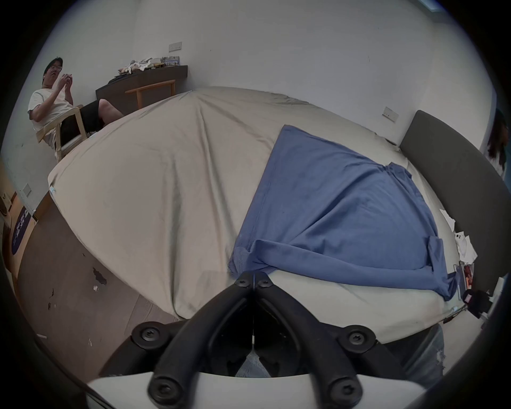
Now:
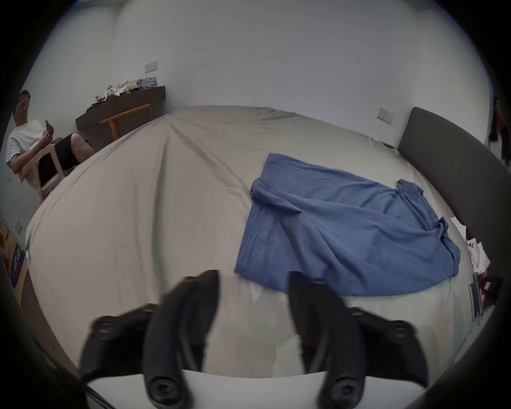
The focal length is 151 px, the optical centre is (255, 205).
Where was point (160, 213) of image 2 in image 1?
[210, 145]
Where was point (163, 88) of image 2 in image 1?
[186, 67]
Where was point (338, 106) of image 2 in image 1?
[346, 100]
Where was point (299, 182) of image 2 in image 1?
[306, 143]
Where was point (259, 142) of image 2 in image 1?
[276, 117]
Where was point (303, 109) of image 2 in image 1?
[314, 99]
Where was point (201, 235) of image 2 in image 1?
[242, 157]
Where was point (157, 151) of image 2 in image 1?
[194, 114]
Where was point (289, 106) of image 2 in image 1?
[302, 95]
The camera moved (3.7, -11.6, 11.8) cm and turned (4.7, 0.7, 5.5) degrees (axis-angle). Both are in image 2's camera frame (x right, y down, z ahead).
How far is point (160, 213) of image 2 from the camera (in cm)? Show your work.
Match in image 1: (210, 145)
Lens distortion: too large to triangulate
Estimated depth ≈ 22.3 cm
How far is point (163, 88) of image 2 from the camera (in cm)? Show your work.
Match in image 1: (186, 67)
Lens distortion: too large to triangulate
Estimated depth ≈ 96.8 cm
